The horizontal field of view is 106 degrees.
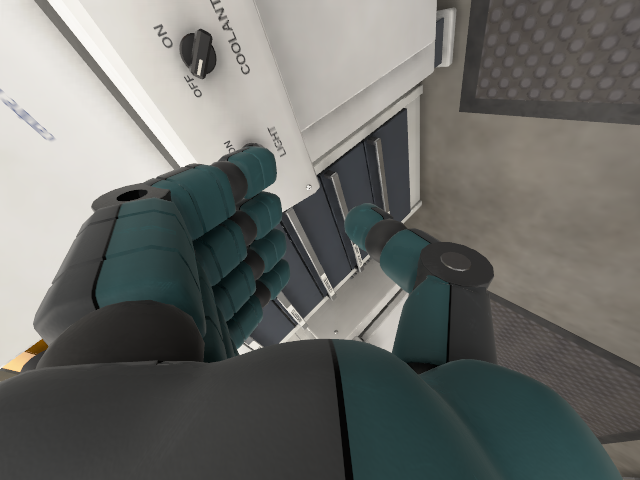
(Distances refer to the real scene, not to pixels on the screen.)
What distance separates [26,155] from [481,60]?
810mm

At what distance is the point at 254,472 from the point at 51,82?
0.389 metres

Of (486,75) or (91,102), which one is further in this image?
(486,75)

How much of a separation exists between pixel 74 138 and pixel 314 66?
31.3 centimetres

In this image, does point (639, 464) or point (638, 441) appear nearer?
point (638, 441)

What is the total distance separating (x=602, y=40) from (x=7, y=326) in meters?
0.990

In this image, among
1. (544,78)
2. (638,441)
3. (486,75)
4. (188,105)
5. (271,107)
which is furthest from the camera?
(638,441)

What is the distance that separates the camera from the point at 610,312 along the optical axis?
2.399ft

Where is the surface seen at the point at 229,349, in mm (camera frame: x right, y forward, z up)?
(-39, 105, -47)

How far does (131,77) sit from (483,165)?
2.730 feet

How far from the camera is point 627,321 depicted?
712 mm

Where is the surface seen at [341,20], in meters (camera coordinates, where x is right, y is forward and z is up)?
(0.031, 0.355, 0.320)

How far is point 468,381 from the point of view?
47mm

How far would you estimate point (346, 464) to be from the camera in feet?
0.073

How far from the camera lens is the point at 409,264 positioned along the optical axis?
123mm

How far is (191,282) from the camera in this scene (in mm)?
64

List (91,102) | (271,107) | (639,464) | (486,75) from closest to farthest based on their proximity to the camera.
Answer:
1. (271,107)
2. (91,102)
3. (486,75)
4. (639,464)

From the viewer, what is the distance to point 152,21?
0.175 m

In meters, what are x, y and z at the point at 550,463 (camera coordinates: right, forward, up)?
(0.034, 0.035, -0.032)

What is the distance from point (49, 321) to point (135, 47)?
0.221m

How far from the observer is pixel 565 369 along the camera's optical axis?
1.020 metres

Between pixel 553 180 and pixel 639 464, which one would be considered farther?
pixel 639 464

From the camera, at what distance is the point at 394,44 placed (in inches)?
17.20
